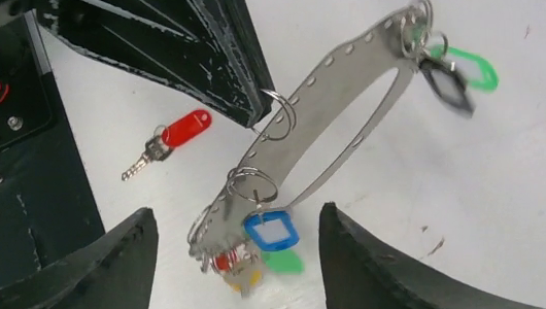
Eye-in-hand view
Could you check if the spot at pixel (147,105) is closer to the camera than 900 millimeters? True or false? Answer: True
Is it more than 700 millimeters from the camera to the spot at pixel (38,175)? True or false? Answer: False
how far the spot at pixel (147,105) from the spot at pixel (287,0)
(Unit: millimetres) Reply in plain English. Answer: Measured in 3D, the distance from the spot at pixel (147,105) to the spot at pixel (287,0) is 172 millimeters.
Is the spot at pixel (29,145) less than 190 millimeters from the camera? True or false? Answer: False
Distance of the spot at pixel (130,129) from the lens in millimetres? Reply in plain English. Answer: The spot at pixel (130,129) is at a depth of 401 millimeters.
